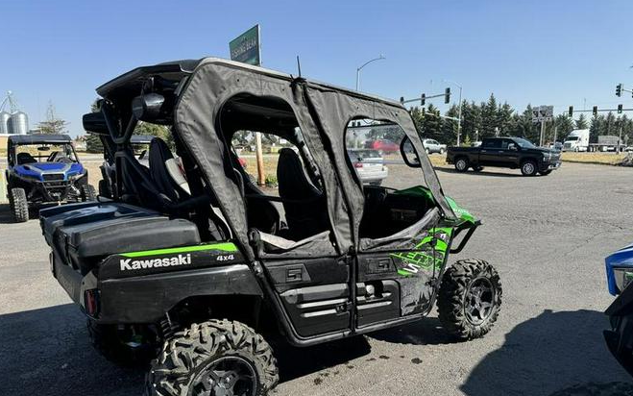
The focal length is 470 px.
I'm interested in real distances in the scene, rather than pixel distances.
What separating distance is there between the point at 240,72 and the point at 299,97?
43cm

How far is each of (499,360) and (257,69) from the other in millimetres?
2999

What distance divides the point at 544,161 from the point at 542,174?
3.89ft

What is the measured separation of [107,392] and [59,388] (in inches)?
15.3

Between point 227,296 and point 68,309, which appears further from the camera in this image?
point 68,309

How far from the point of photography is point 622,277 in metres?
3.20

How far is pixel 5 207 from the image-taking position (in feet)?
45.9

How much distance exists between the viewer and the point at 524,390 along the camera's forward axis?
339cm

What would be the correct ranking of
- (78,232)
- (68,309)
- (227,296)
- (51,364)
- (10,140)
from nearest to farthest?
1. (78,232)
2. (227,296)
3. (51,364)
4. (68,309)
5. (10,140)

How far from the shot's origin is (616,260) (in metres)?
3.31

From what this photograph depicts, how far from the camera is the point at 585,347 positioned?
411 cm

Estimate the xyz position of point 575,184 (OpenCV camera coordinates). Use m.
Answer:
(10.33, -0.56, 18.73)

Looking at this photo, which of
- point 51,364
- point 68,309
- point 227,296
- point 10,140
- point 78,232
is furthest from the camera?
point 10,140

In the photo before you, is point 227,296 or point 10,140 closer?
point 227,296

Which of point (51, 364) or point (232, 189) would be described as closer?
point (232, 189)

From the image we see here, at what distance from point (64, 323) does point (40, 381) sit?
1.25 metres

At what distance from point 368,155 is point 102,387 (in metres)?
2.79

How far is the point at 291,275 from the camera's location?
3044 mm

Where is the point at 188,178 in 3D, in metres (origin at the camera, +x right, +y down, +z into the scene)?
(-0.82, -0.13, 3.01)

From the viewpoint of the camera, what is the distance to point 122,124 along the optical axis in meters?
3.68

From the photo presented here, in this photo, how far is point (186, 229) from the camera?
275cm

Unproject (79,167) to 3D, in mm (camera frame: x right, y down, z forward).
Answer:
(-6321, -806, 12576)

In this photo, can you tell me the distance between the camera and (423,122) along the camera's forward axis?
238 ft
